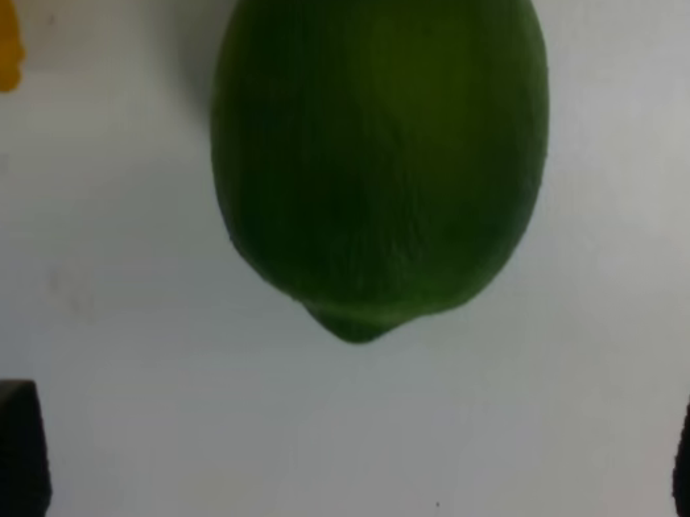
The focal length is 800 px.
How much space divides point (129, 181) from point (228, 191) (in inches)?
2.85

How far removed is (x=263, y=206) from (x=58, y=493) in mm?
55

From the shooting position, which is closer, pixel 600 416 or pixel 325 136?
pixel 325 136

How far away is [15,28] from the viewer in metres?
0.178

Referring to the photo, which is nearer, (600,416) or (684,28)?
(684,28)

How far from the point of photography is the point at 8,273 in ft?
0.717

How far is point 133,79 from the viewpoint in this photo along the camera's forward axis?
19.5cm

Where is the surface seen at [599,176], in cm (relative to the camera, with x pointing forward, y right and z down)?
(20.3, 6.4, -2.1)

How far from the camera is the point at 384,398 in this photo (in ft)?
0.767

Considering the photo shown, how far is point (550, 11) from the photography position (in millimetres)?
186

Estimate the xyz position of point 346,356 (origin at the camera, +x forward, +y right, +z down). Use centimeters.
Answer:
(22.8, 0.0, 2.8)

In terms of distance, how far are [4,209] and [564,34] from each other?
0.481 ft

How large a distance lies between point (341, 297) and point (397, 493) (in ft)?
0.412

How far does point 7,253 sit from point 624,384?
0.173 metres

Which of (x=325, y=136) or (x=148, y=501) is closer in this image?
(x=325, y=136)

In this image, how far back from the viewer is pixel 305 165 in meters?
0.133

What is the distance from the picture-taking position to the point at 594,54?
0.623 feet

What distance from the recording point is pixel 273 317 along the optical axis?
0.223 m

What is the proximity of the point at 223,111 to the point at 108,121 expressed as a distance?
0.227 ft

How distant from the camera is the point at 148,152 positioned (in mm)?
203

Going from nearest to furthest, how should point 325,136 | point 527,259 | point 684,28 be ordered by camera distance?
1. point 325,136
2. point 684,28
3. point 527,259

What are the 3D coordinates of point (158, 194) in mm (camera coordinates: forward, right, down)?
(208, -48, -17)

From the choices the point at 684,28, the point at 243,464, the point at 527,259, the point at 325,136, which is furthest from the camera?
the point at 243,464
